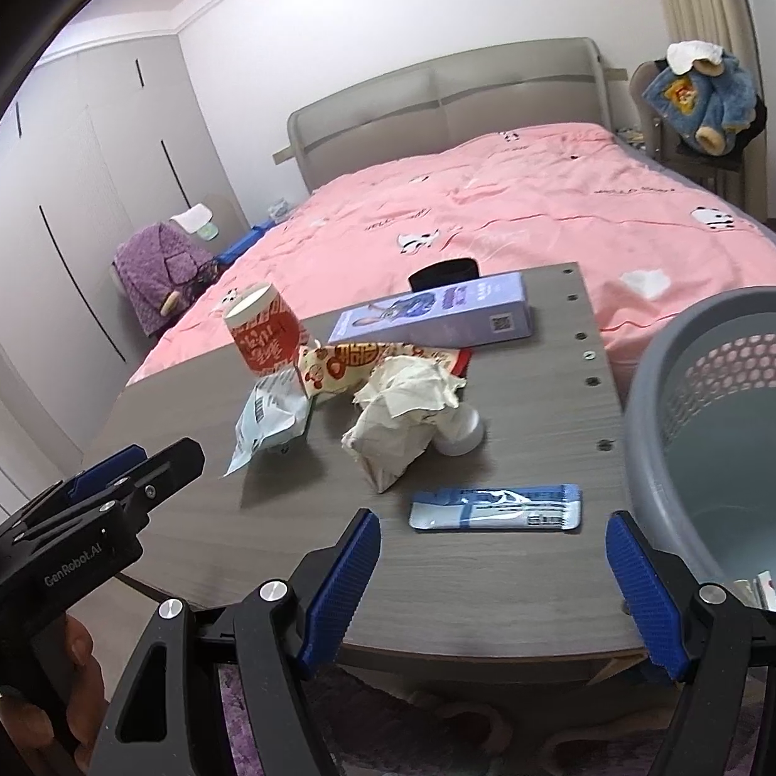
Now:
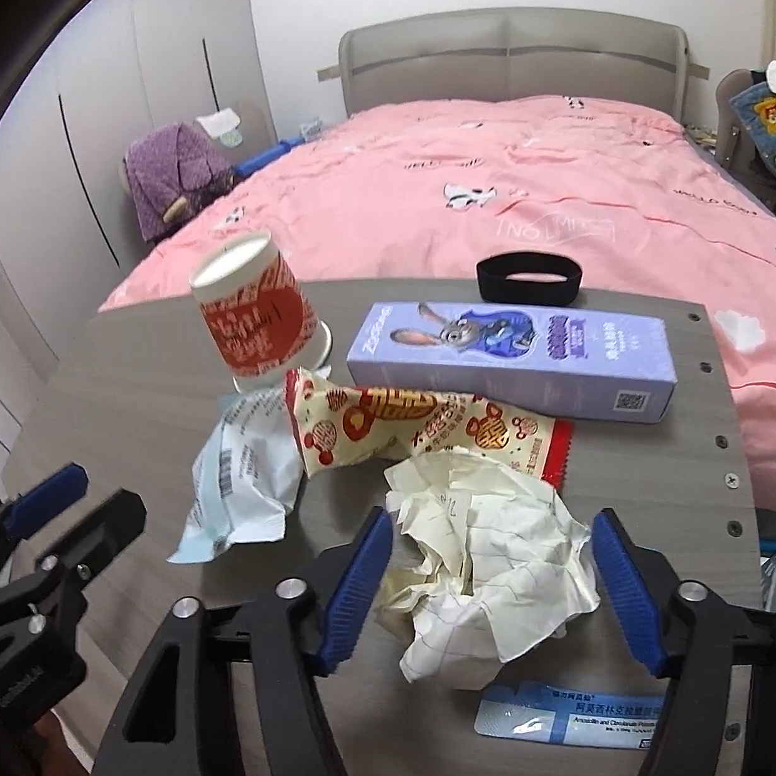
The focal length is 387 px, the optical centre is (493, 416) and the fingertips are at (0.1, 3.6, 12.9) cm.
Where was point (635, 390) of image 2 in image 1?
[499, 313]
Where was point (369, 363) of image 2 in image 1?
[340, 340]
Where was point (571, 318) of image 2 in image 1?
[458, 287]
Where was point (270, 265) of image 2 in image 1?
[274, 298]
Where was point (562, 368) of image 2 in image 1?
[449, 312]
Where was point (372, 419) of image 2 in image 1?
[345, 366]
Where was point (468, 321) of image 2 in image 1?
[397, 305]
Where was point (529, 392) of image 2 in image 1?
[437, 334]
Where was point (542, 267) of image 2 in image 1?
[452, 269]
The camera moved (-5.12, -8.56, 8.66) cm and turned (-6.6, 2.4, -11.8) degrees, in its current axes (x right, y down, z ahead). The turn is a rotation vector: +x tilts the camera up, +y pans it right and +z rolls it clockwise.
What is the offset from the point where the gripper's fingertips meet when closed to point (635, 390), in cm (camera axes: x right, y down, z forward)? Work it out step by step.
In image 1: (499, 313)
Lens distortion: small
Corrected for the turn = (499, 313) rotated by (6.6, -2.4, 11.8) degrees = (509, 266)
Disparity in x = 509 - 635 = -126 px
Pixels from centre = 509 - 493 = 16 px
Depth = (focal length * move right - pixels from centre * move ahead) / disparity = (387 * (-5.12) - 16 * 8.66) / (-126) = (-1981.44 - 138.56) / (-126) = -2120 / (-126) = 16.8 cm
Right of the camera: about 6.5 cm
Down from the camera: about -1.2 cm
From the fingertips = (right, down, depth) - fingertips = (6.5, -1.2, 16.8) - (0.1, 3.6, 12.9) = (6.4, -4.8, 3.9) cm
Is that point where the fingertips would close? no
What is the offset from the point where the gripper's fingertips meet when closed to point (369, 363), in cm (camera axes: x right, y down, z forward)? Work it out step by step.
In image 1: (340, 340)
Lens distortion: too large to triangulate
Estimated depth: about 17.0 cm
Right of the camera: about -5.7 cm
Down from the camera: about -2.4 cm
From the fingertips = (right, down, depth) - fingertips = (-5.7, -2.4, 17.0) - (0.1, 3.6, 12.9) = (-5.8, -6.0, 4.1) cm
Is that point where the fingertips would close? no
